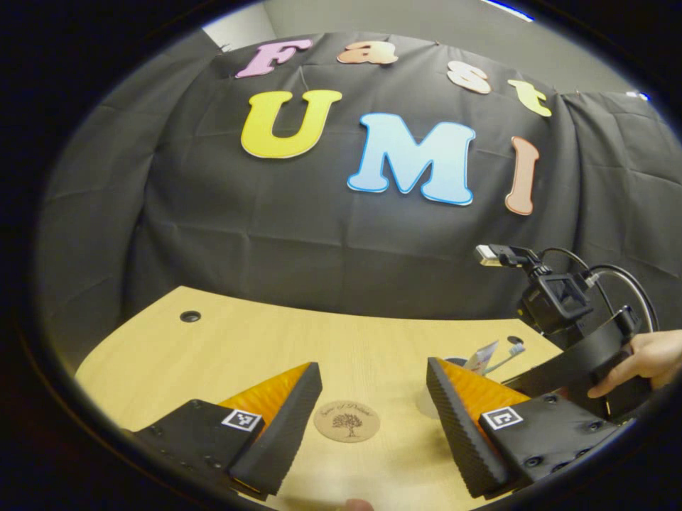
Estimate the real-world distance between pixel (279, 389) and pixel (460, 331). Measure in mm. Digits only.
660

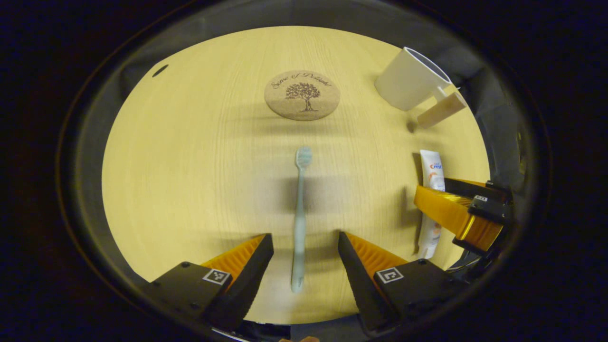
Estimate the real-world distance between pixel (204, 241) and pixel (318, 267). Measure in mm. Digits only.
138

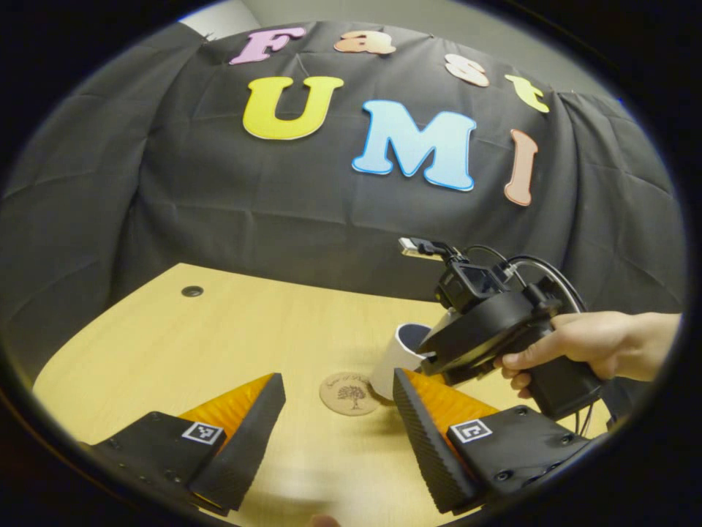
Estimate the real-world distance between pixel (288, 443) and pixel (140, 256). Measure in mm. Digits only.
989

